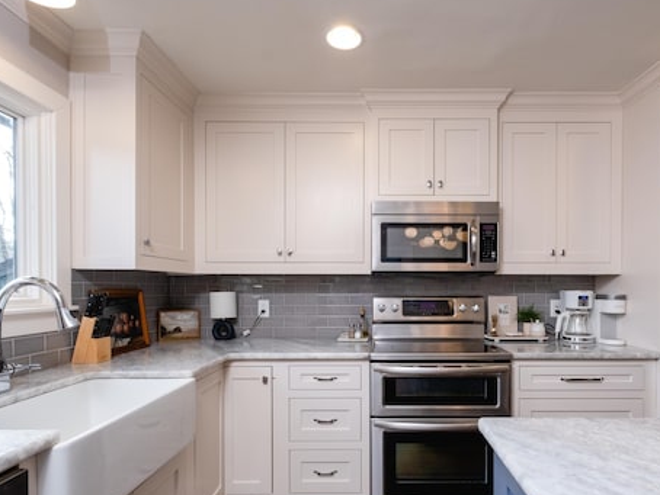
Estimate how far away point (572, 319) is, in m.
2.56
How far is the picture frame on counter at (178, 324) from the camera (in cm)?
268.0
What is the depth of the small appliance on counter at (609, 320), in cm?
261.1
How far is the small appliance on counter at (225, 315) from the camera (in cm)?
265.2
